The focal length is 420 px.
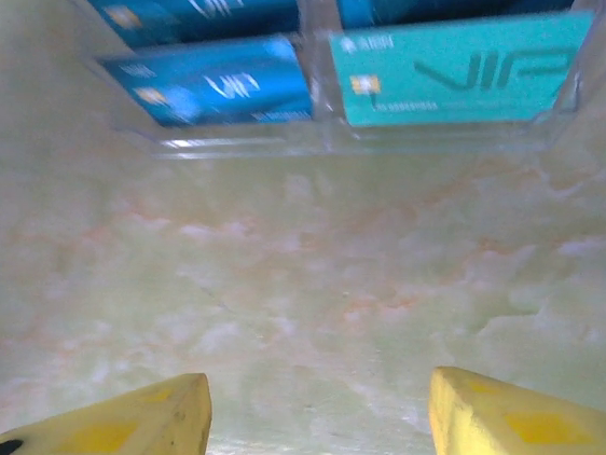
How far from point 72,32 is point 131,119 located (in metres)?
0.071

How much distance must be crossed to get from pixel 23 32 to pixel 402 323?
0.281 metres

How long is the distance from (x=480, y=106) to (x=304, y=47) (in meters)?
0.077

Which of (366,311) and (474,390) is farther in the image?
(366,311)

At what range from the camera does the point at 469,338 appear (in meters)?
0.181

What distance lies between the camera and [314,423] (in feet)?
0.641

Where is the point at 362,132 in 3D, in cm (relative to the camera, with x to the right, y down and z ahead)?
(2.8, -4.5, 19.9)

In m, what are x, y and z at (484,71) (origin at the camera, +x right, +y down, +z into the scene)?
(0.068, -0.059, 0.156)

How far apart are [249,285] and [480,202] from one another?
115 mm

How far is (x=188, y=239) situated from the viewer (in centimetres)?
21.9

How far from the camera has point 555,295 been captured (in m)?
0.173

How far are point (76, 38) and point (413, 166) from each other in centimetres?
21.1

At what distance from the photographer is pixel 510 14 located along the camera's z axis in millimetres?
155

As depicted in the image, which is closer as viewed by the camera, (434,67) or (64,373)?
(434,67)

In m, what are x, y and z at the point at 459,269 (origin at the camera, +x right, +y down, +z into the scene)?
(0.069, 0.018, 0.184)

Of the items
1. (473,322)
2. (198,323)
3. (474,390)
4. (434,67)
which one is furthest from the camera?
(198,323)

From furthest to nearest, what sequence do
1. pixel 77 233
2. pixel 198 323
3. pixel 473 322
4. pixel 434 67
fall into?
pixel 77 233 → pixel 198 323 → pixel 473 322 → pixel 434 67

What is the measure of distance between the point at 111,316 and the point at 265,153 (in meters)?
0.121

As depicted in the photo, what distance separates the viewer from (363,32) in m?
0.147

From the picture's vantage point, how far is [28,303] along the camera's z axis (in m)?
0.243

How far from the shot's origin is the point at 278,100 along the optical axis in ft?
0.625

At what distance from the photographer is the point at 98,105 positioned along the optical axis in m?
0.240

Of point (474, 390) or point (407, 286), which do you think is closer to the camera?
point (474, 390)
